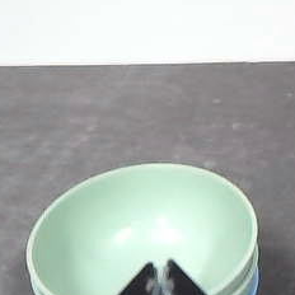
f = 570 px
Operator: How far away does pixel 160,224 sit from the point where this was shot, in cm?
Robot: 39.9 centimeters
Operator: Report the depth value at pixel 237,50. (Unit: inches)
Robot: 30.2 inches
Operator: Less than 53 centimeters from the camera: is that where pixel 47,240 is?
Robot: Yes
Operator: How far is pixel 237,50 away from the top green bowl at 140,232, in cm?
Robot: 43.0 centimeters
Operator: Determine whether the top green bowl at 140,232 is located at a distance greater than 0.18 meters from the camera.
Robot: Yes
